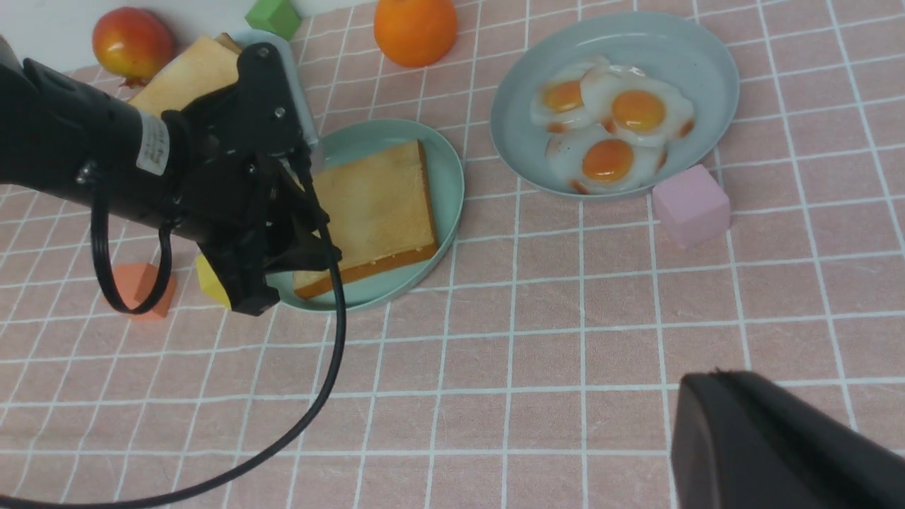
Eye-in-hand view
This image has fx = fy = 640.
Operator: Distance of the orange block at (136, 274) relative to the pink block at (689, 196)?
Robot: 16.8 inches or so.
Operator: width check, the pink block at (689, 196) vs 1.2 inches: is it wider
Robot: Yes.
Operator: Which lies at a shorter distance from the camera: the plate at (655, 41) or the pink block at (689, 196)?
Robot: That would be the pink block.
